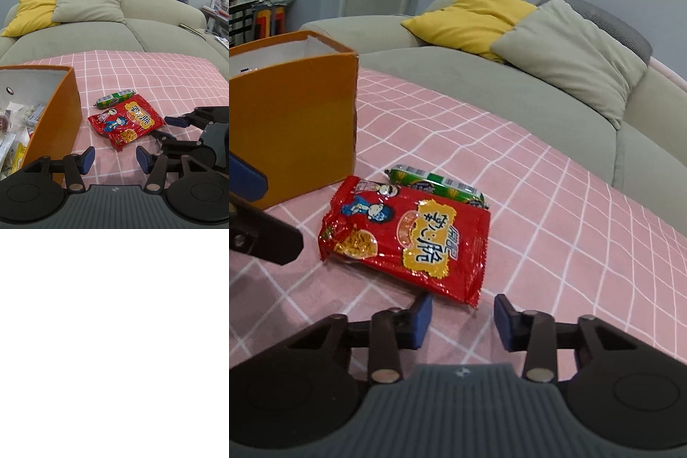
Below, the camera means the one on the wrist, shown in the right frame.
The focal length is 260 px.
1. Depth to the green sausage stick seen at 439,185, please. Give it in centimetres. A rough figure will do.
About 20 centimetres.
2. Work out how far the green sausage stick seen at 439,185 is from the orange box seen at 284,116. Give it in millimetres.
About 124 millimetres.
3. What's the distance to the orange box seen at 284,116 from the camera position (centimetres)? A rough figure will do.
About 13 centimetres.
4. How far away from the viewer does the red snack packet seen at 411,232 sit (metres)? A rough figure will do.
About 0.15 metres.
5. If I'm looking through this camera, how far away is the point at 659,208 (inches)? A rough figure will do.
About 15 inches.
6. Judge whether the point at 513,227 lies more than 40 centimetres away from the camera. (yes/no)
No.
